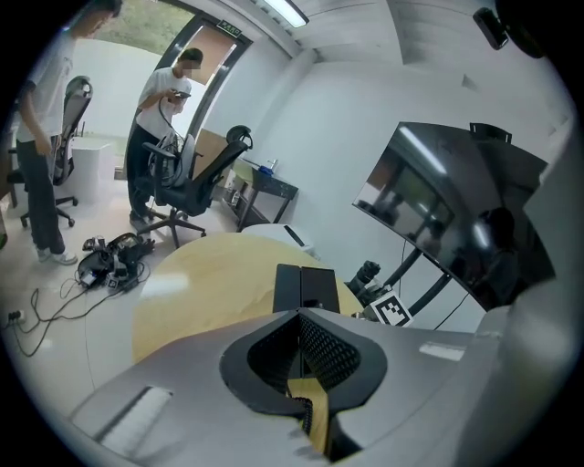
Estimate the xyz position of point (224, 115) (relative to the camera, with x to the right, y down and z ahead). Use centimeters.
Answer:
(-88.7, -153.2, 134.1)

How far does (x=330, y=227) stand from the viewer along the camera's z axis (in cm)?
111.5

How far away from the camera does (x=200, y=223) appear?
1.352 metres

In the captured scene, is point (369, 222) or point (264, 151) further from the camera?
point (264, 151)

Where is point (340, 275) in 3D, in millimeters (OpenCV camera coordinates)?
(388, 343, 1065)

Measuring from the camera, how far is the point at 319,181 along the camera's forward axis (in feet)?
3.836

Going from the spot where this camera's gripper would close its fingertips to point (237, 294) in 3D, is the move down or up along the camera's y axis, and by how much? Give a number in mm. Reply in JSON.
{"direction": "down", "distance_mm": 64}

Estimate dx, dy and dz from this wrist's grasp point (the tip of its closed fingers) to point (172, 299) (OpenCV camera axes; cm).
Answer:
(-19.7, 5.1, 5.0)

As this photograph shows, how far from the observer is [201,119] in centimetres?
138.0

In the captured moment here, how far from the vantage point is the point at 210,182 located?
84.6 cm

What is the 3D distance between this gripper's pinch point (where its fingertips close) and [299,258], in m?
0.369

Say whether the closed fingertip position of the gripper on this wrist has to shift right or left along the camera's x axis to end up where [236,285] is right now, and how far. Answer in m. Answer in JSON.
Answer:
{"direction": "left", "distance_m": 0.122}

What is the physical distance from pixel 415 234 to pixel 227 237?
74.9cm

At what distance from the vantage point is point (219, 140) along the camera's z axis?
146.2cm

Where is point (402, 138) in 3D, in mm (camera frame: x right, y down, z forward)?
(644, -562, 582)

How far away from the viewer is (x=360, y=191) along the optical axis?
2.584 ft

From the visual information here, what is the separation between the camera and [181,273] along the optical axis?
0.675 ft

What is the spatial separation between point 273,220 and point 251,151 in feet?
3.406

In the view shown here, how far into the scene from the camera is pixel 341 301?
38.5 cm

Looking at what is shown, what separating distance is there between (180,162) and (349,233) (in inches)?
53.05

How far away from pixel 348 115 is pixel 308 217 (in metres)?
1.036

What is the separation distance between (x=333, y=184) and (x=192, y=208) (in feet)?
3.643

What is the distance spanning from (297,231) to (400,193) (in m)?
0.824

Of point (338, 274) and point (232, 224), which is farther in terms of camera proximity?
point (232, 224)

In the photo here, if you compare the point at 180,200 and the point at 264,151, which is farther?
the point at 264,151

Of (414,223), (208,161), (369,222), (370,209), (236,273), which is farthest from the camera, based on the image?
(208,161)

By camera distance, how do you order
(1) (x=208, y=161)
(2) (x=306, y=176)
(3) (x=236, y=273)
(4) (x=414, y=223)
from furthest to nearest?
1. (1) (x=208, y=161)
2. (2) (x=306, y=176)
3. (4) (x=414, y=223)
4. (3) (x=236, y=273)
